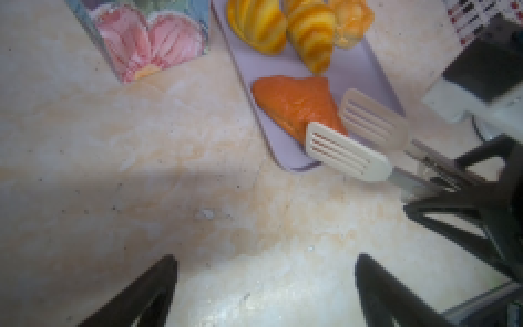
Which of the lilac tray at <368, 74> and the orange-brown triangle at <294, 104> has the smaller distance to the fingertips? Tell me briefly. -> Looks like the orange-brown triangle.
